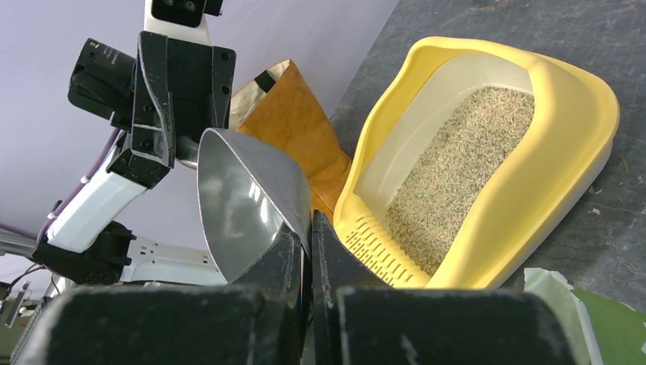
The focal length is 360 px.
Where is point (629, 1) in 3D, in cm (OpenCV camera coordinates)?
(38.1, -22.6, 44.9)

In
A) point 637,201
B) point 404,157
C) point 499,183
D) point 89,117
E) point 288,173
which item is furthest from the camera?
point 89,117

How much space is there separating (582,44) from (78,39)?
2.792ft

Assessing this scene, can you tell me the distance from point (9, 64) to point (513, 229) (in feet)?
2.882

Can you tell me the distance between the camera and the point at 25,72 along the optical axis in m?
0.660

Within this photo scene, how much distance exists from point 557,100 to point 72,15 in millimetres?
804

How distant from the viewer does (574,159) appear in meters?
0.348

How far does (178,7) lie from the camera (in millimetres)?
299

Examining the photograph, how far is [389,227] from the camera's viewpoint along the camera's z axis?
0.612 metres

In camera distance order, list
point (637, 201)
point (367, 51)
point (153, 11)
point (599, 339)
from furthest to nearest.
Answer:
point (367, 51) > point (637, 201) > point (153, 11) > point (599, 339)

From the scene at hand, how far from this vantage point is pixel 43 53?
0.660 m

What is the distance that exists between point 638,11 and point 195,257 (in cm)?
73.0

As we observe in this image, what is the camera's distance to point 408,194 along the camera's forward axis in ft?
1.977

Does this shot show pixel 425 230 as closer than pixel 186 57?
No

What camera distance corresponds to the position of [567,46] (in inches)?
19.26

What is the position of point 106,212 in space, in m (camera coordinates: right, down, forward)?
(-0.291, 0.040, 0.468)

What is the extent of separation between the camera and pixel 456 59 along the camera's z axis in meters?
0.510

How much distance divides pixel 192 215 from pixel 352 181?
0.549m

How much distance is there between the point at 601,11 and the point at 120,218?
39.50 inches

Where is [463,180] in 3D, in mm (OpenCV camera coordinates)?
(206, -2, 528)

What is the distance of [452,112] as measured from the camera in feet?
1.917

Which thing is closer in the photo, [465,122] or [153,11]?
[153,11]

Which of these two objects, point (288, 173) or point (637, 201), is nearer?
point (288, 173)
